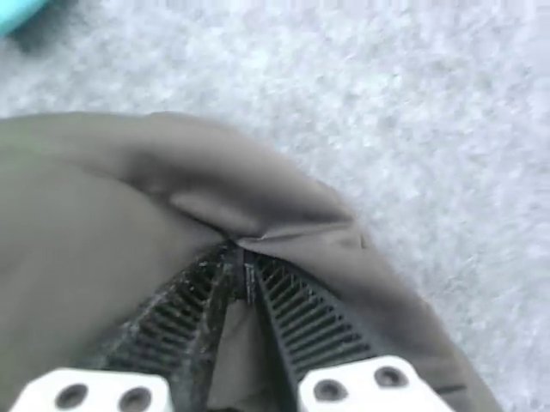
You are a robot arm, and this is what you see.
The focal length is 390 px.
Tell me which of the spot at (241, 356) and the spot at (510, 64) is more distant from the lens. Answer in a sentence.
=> The spot at (510, 64) is the farther one.
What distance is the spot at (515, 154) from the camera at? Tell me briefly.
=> Maybe 146 millimeters.
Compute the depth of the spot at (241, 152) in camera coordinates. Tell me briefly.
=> 117 millimeters from the camera.
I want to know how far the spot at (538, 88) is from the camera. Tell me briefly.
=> 148 millimeters, roughly.
